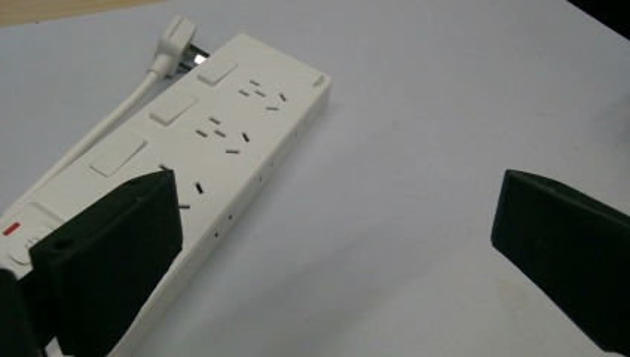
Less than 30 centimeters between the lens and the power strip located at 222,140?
Yes.
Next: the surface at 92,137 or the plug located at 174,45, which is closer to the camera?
The surface at 92,137.
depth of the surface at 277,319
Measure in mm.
169 millimeters.
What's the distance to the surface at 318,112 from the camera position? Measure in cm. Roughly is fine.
24 centimeters.
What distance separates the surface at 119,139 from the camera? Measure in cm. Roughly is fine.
18 centimeters.
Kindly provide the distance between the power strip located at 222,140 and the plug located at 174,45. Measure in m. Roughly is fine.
0.09 meters.
